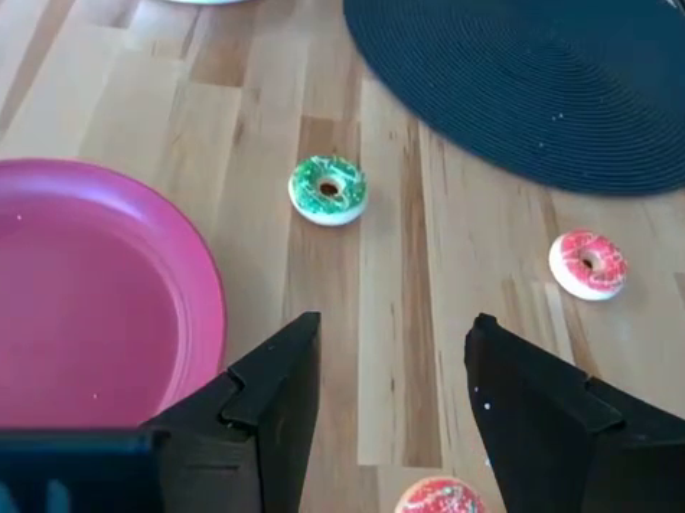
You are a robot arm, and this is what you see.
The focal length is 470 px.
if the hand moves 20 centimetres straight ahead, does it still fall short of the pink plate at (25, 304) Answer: no
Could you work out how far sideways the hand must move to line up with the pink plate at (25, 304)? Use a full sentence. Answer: Lining my fingers up with the pink plate at (25, 304) takes a sideways move of 180 millimetres left.
